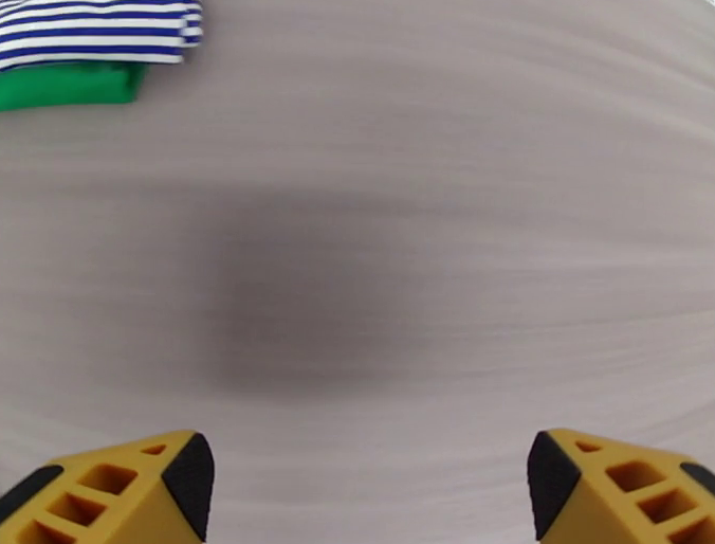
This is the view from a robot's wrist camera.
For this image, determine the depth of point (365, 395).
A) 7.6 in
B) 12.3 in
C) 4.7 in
A
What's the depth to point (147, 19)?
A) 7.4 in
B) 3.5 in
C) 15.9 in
A
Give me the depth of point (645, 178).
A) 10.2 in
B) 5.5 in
A
